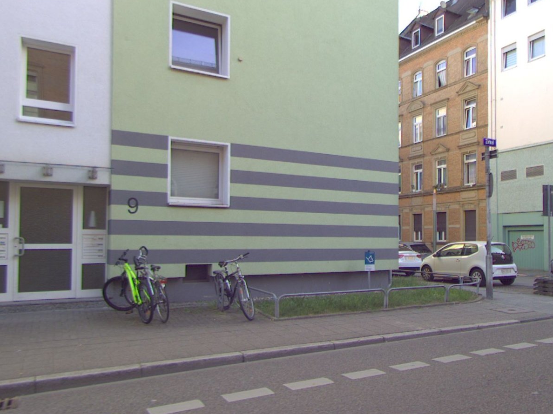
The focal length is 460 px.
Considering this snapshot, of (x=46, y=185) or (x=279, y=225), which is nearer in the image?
(x=46, y=185)

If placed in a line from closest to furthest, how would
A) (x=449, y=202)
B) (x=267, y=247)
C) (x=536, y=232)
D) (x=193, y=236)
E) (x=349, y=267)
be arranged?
(x=193, y=236), (x=267, y=247), (x=349, y=267), (x=536, y=232), (x=449, y=202)

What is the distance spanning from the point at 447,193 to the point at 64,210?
24.2 metres

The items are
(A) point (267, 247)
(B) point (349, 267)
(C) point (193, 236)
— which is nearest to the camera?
(C) point (193, 236)

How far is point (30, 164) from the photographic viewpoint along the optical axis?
871cm

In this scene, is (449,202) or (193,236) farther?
(449,202)

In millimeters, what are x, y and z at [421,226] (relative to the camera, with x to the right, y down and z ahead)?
(9900, 1237, 30268)

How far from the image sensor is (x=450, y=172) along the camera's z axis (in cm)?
2809

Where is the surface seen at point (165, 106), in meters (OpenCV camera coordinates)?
(-2.23, -1.97, 9.71)

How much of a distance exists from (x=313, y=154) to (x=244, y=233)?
101 inches

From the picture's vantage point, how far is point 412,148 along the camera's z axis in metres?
31.4

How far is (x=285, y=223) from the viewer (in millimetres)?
10709

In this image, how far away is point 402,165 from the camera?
32352 millimetres

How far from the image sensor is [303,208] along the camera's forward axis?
10.9 metres

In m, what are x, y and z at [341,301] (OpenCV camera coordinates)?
(1.34, 1.85, 9.17)

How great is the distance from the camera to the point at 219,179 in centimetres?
1039

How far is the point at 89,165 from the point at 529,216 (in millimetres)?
21768

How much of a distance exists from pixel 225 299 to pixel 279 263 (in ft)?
5.52

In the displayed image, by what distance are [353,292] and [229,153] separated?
3958 mm

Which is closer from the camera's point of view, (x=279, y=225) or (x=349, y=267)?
(x=279, y=225)

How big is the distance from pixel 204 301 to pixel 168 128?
3.48m

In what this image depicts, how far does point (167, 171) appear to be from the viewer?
9680mm

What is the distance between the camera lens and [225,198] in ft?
33.4
